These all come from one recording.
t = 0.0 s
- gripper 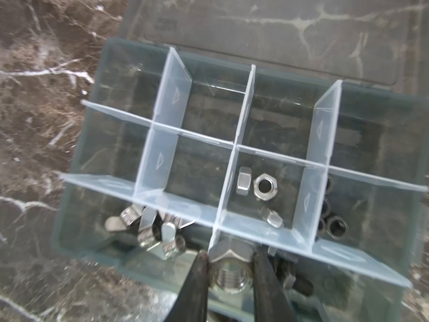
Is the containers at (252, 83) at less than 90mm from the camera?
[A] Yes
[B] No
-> B
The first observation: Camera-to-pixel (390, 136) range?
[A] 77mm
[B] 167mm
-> B
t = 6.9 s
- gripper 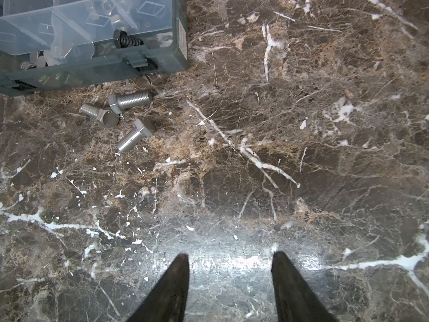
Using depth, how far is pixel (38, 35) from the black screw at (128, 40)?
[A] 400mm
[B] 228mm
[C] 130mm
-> C
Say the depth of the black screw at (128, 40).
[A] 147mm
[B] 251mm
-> B
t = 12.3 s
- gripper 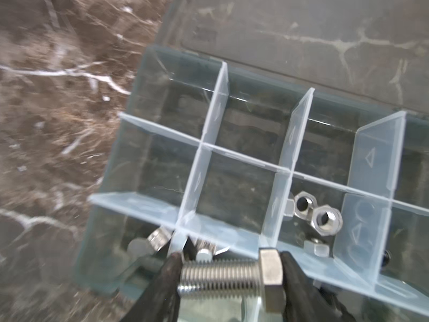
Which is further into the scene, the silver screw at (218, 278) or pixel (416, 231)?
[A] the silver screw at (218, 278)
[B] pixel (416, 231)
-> B
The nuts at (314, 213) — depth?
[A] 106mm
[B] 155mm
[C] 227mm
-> B
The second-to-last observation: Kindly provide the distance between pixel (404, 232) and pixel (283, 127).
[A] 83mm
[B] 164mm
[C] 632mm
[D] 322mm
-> B
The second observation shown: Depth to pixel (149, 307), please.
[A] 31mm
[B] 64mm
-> B
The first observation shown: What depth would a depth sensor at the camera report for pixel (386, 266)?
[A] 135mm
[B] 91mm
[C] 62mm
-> A
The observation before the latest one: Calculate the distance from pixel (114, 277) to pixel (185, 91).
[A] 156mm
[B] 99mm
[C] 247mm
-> C
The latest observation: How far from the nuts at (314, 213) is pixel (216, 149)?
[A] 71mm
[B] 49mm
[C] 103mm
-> C
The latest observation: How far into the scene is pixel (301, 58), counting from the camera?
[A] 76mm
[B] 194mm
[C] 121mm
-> B
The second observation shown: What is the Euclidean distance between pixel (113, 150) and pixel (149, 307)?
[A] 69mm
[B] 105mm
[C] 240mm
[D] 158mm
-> C
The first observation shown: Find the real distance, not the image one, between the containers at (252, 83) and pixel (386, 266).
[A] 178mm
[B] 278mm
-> A
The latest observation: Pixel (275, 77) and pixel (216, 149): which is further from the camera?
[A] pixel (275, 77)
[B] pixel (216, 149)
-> A
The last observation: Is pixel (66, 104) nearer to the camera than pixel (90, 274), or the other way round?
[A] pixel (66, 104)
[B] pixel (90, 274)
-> B
